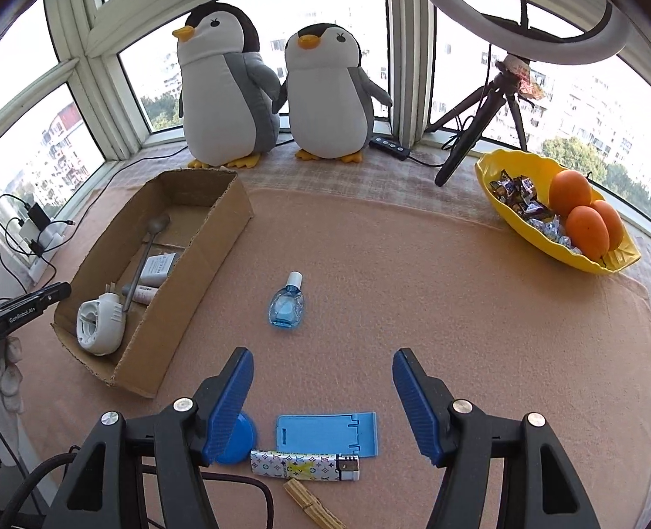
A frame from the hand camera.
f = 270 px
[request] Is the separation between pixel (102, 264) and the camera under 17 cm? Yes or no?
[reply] No.
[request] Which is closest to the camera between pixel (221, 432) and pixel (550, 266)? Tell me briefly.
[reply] It's pixel (221, 432).
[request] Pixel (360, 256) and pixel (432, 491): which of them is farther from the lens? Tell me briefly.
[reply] Looks like pixel (360, 256).
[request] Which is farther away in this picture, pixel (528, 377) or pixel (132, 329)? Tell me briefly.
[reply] pixel (132, 329)
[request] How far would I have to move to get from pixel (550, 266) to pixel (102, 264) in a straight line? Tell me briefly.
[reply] It comes to 56.6 cm.
